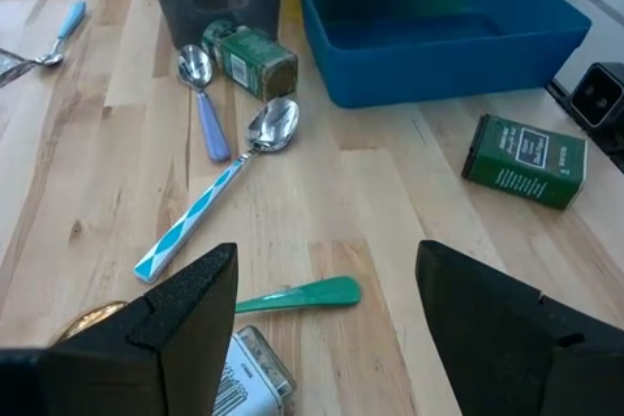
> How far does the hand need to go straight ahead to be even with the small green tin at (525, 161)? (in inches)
roughly 8.1in
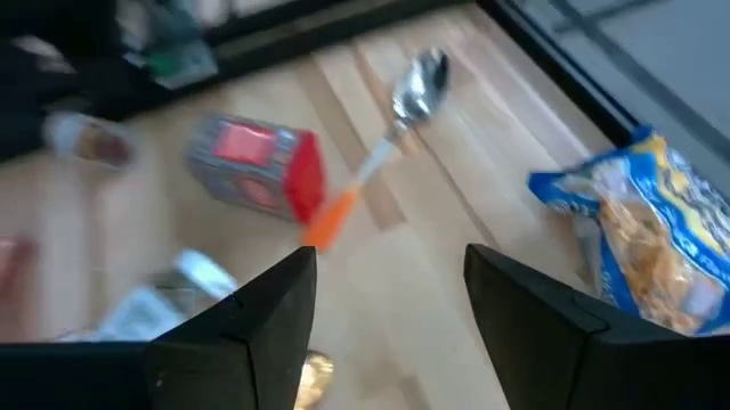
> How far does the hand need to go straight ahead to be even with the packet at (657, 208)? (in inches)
roughly 4.3in
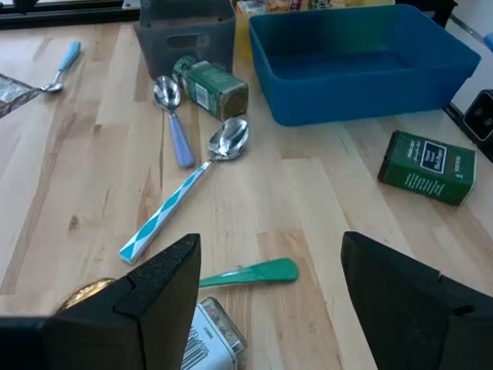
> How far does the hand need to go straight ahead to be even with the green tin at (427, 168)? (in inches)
roughly 8.1in
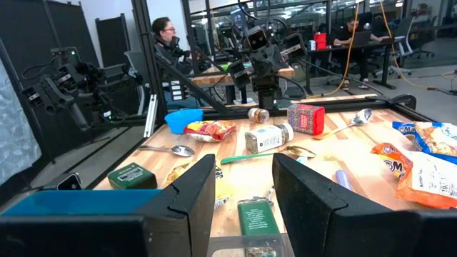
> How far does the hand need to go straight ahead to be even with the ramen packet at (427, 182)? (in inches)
roughly 6.1in
